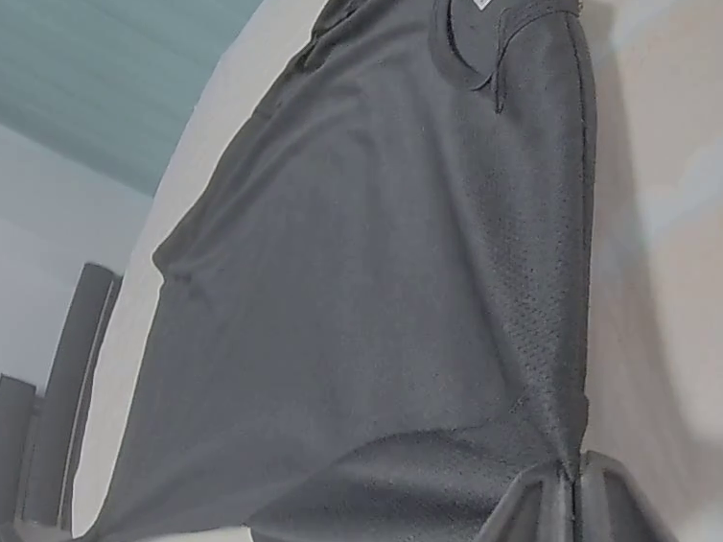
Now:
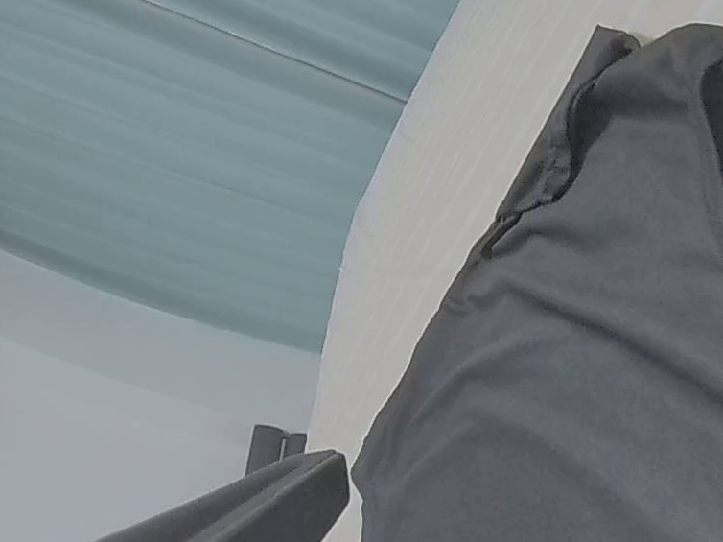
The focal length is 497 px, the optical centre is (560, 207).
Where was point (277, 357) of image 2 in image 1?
[117, 198]
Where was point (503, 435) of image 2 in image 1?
[266, 193]
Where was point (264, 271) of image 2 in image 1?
[120, 103]
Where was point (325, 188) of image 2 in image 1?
[198, 29]
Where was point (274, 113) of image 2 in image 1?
out of view
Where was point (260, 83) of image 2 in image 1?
out of view
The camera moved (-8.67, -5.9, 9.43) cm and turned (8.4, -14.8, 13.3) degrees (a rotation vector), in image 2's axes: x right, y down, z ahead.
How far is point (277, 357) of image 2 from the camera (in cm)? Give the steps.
Match in image 1: (117, 198)
Lens distortion: too large to triangulate
Depth ≈ 235.2 cm
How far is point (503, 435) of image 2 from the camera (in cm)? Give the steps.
Match in image 1: (266, 193)
Lens distortion: too large to triangulate
Depth ≈ 30.0 cm
